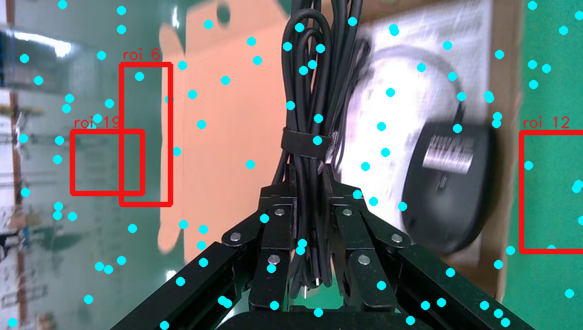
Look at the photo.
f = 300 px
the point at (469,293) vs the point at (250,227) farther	The point at (250,227)
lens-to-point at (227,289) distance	3.9 inches
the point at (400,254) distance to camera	4.0 inches
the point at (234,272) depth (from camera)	4.0 inches
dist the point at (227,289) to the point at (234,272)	0.2 inches
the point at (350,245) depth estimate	4.0 inches
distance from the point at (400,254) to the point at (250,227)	2.2 inches
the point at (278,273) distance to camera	3.5 inches
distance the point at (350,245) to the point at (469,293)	1.4 inches
